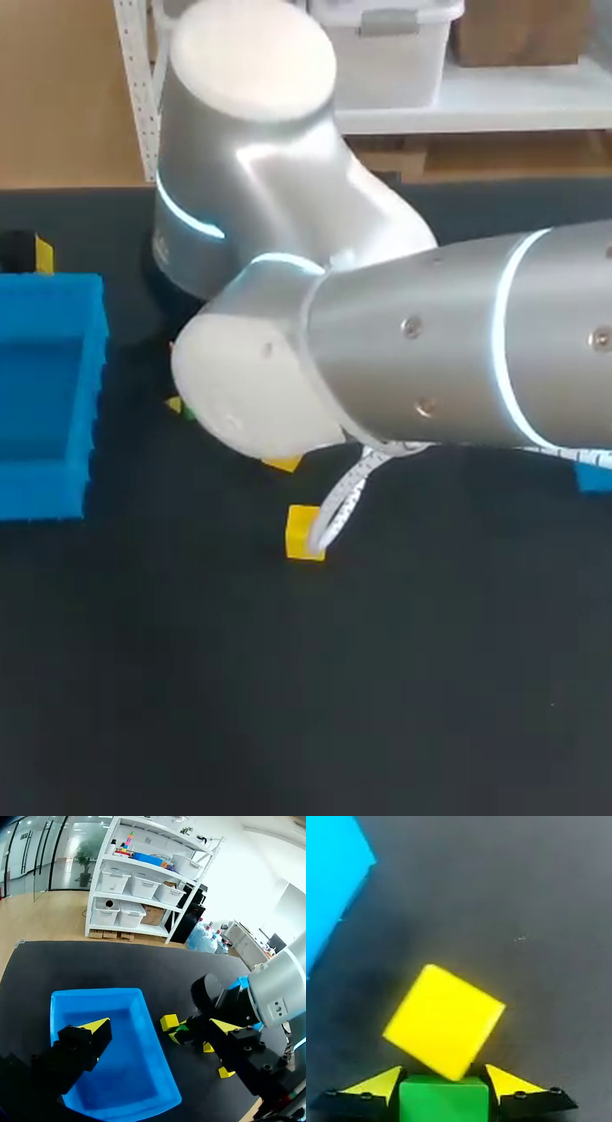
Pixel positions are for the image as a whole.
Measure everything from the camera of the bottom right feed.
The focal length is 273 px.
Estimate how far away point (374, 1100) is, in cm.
7.9
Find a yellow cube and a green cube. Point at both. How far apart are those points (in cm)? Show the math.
Yellow cube: at (445, 1021), depth: about 8.5 cm
Green cube: at (442, 1121), depth: about 8.6 cm
Gap across the image: about 3.7 cm
Depth gap = 8.6 - 8.5 = 0.1 cm
Straight-line distance = sqrt(gap across the image^2 + depth gap^2) = sqrt(3.7^2 + 0.1^2) = 3.7 cm
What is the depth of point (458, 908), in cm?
12.4
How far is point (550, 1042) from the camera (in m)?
0.11
